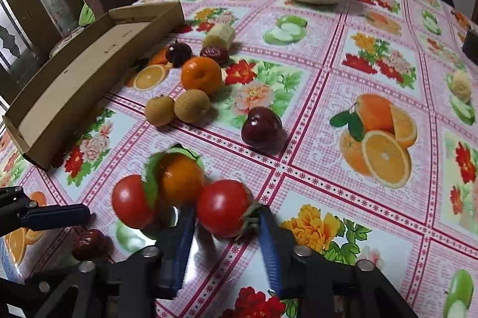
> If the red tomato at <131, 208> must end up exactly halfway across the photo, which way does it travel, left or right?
right
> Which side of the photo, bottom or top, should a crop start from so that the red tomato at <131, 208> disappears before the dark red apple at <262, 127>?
bottom
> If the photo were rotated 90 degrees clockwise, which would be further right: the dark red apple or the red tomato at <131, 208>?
the dark red apple
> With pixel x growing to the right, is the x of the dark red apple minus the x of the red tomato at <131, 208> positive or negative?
positive
